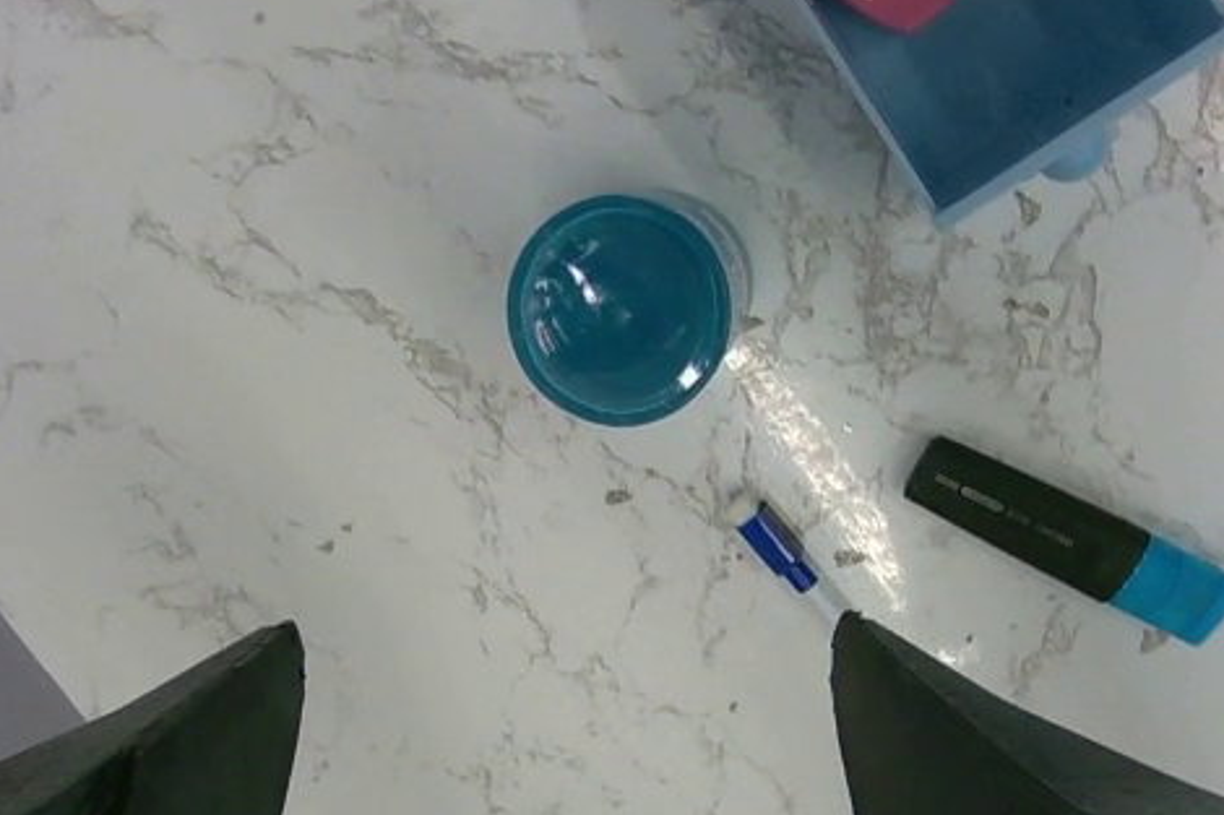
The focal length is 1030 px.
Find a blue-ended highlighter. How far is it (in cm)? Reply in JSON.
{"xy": [1032, 519], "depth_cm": 32.8}
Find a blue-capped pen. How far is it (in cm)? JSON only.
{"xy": [748, 516], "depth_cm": 36.7}
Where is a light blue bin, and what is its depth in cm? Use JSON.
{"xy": [1095, 3], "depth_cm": 28.8}
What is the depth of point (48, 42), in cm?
38.3
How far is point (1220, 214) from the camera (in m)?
0.299
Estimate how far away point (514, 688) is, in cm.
41.7
